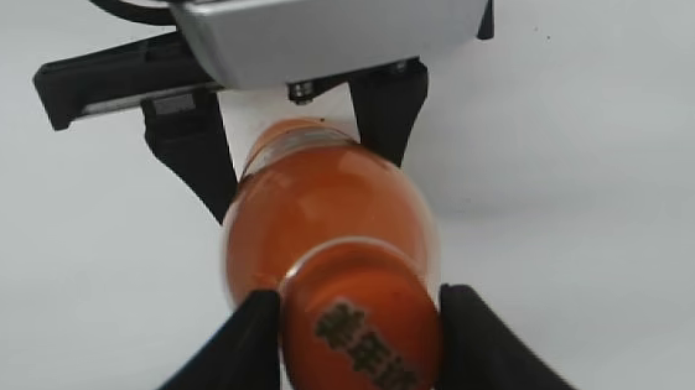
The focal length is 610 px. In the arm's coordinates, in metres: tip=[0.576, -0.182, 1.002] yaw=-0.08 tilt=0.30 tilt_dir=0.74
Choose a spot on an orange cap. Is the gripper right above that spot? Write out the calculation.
Orange cap: pixel (362, 353)
Where the gripper would land: (361, 337)
Error right in the picture ~ -0.002 m
Error up in the picture ~ 0.002 m
Picture right, in the arm's axes = (cos(yaw), sin(yaw)) = (cos(-0.08), sin(-0.08)) = (0.997, -0.080)
Picture up, in the arm's axes = (-sin(yaw), cos(yaw)) = (0.080, 0.997)
Move = error right * picture right + error up * picture up = -0.002 * (0.997, -0.080) + 0.002 * (0.080, 0.997) = (-0.002, 0.002) m
Target = tip + move = (0.576, -0.182) + (-0.002, 0.002) = (0.574, -0.180) m
Length of the move = sqrt((-0.002)**2 + 0.002**2) = 0.003 m
Lined up (within 0.02 m)? 0.003 < 0.02, so yes
